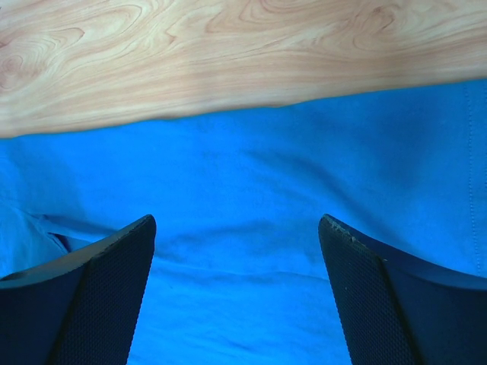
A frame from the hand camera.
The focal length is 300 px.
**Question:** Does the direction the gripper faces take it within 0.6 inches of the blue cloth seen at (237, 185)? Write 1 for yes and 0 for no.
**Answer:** 0

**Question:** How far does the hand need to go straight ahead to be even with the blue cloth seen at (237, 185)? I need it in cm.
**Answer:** Looks like 5.4 centimetres.

